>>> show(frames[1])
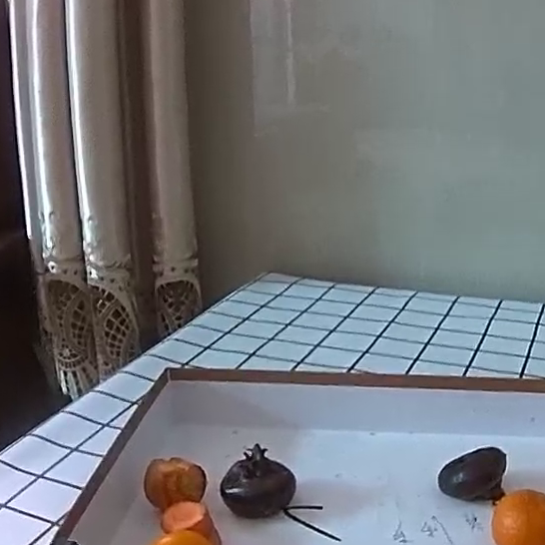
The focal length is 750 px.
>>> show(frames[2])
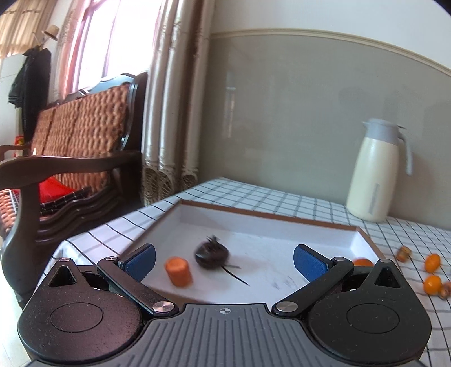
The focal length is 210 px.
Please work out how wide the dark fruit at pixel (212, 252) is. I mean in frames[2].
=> 4.0 cm
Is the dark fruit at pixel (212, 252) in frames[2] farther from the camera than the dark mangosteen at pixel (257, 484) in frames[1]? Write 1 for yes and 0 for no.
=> 0
